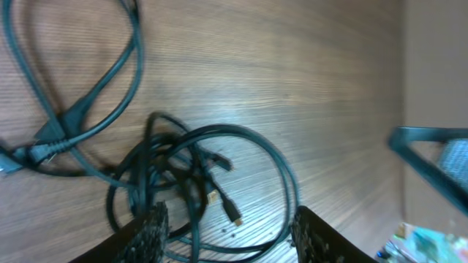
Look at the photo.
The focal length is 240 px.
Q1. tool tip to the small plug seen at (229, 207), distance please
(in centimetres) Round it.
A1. 18 centimetres

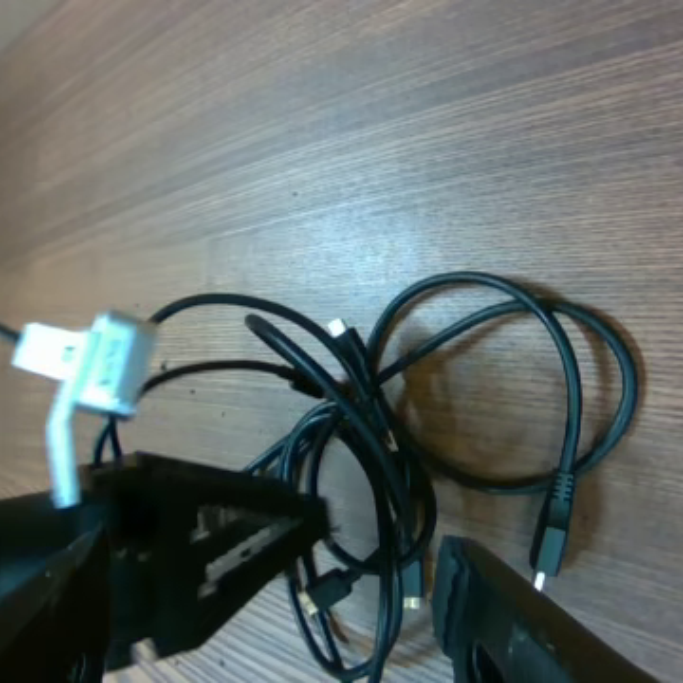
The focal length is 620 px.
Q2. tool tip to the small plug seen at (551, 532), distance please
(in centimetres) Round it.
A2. 20 centimetres

